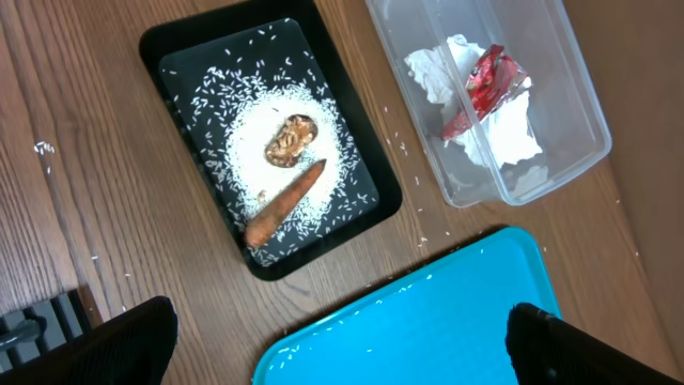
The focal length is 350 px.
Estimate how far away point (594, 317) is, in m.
0.538
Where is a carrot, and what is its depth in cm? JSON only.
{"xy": [269, 218], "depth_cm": 35.7}
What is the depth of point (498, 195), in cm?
37.3
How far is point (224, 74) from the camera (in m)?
0.376
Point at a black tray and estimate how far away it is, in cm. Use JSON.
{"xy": [184, 44], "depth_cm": 36.4}
